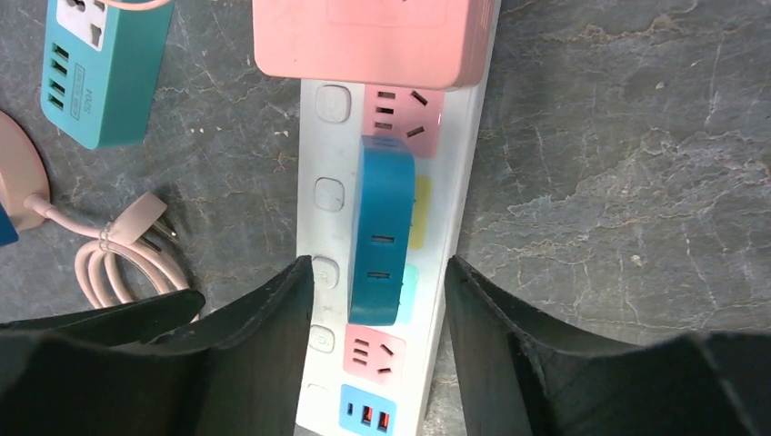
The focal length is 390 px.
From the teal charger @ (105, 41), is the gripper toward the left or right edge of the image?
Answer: Right
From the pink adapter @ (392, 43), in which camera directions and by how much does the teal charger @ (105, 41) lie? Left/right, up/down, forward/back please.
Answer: Left: 14.9 cm, then up: 5.0 cm, then forward: 10.8 cm
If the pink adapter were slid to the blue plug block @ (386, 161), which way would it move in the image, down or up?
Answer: Down
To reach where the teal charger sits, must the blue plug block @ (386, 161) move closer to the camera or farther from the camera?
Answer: Farther
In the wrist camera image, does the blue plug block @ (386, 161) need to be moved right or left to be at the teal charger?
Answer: Left
